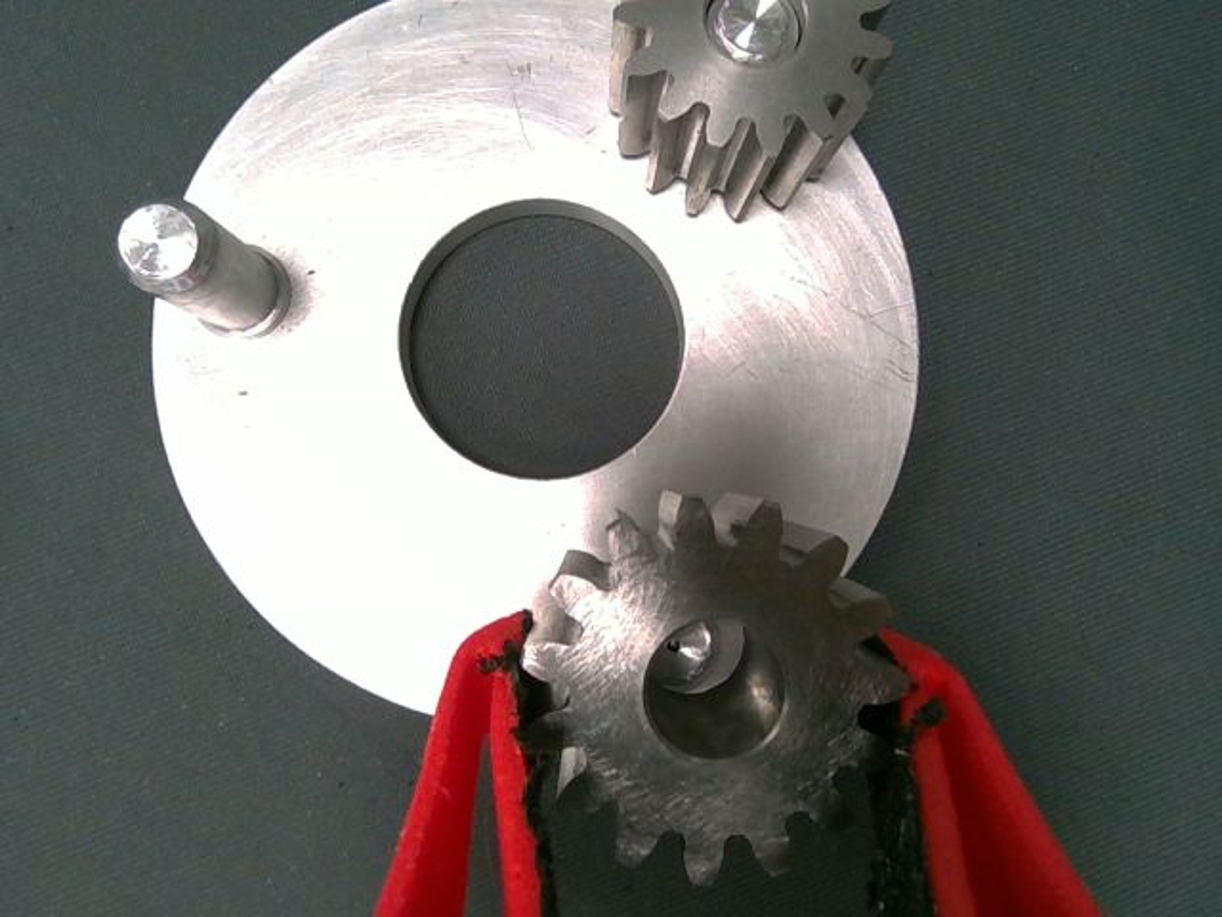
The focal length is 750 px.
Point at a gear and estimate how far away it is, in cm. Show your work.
Location: (718, 715)
Edges: (616, 819), (794, 527)
Apparent span = √((794 - 616)² + (819 - 527)²) = 342 px
Real span ≈ 3.6 cm
Distance from the camera = focal length · real span / apparent span = 750 · 3.6 / 342 = 7.9 cm
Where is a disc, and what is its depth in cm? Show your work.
Location: (430, 119)
Edges: (166, 447), (875, 185)
Apparent span = √((875 - 166)² + (447 - 185)²) = 756 px
Real span ≈ 13.1 cm
Distance from the camera = focal length · real span / apparent span = 750 · 13.1 / 756 = 13.0 cm
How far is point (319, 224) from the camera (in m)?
0.127
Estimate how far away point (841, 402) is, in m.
0.131
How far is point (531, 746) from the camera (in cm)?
7.5
